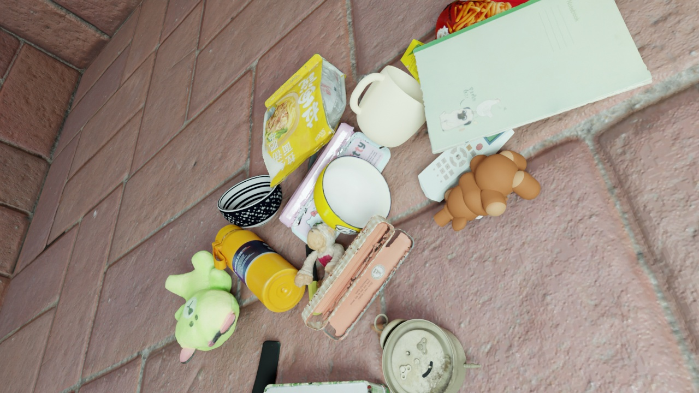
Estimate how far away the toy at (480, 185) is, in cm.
61.8
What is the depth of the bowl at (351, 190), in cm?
74.4
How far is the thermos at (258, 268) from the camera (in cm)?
86.7
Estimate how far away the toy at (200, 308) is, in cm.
90.6
